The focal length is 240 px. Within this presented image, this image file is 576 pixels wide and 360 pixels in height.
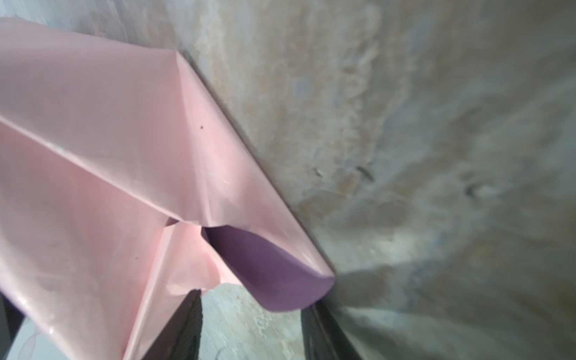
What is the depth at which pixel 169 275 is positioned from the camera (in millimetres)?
119

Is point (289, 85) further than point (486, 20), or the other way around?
point (289, 85)

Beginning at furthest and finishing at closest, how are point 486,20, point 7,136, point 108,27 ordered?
point 108,27 → point 7,136 → point 486,20

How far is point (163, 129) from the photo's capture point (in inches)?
3.05

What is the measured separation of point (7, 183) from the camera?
0.060 m

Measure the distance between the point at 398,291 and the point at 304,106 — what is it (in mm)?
53

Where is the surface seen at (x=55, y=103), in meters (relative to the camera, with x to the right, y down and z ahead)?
(-0.065, -0.020, 0.057)

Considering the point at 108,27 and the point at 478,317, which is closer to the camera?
the point at 478,317

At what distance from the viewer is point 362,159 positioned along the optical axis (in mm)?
59

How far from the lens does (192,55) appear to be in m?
0.080

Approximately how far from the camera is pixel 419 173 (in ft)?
0.173

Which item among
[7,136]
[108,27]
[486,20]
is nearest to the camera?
[486,20]

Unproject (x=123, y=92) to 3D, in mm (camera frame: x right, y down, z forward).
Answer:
(-54, -27, 69)

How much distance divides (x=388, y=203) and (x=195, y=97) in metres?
0.069

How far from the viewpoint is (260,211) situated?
85 mm

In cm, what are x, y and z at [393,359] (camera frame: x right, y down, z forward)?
(3.3, 5.3, 8.4)

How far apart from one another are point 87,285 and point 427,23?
0.129m

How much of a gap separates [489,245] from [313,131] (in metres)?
0.040

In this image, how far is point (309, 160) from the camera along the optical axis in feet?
0.225

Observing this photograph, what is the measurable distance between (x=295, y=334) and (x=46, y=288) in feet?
0.354

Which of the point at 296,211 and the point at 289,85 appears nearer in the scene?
the point at 289,85

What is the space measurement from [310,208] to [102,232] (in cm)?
8.4

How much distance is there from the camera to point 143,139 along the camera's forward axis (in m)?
0.072
